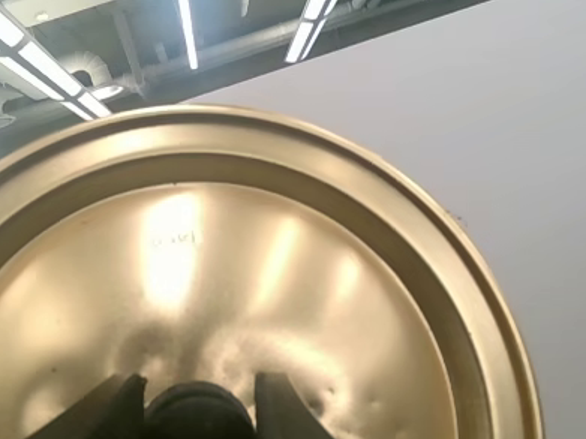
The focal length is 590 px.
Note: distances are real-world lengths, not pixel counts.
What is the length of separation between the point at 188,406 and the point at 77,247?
56mm

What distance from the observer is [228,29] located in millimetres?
4813

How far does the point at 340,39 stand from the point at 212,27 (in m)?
1.122

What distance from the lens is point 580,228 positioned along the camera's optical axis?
1.934ft

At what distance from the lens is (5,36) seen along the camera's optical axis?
9.389 ft

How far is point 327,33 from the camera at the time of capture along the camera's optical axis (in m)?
5.119

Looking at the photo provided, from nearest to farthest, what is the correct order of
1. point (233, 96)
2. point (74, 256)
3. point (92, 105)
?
point (74, 256), point (233, 96), point (92, 105)

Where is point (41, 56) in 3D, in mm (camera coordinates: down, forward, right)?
(-943, 3331, -1453)

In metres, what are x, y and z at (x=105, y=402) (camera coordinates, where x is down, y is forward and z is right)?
(0.033, 0.102, -0.034)

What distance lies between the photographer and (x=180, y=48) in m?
4.646

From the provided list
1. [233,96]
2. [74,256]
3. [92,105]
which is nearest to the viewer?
[74,256]

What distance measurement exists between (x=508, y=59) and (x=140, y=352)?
1.754ft

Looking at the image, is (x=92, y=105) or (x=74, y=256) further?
(x=92, y=105)

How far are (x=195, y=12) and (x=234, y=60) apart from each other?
490 mm

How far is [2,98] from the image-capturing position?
431.4cm

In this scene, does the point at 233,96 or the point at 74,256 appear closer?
the point at 74,256

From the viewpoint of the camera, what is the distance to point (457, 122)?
22.56 inches

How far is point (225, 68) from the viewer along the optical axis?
482.6cm

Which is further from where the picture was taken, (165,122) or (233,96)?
(233,96)

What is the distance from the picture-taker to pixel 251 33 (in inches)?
190.20

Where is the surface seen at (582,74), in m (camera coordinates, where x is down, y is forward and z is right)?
(-0.141, 0.587, 0.280)

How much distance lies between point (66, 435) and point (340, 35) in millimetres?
5308

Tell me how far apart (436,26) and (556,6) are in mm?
120
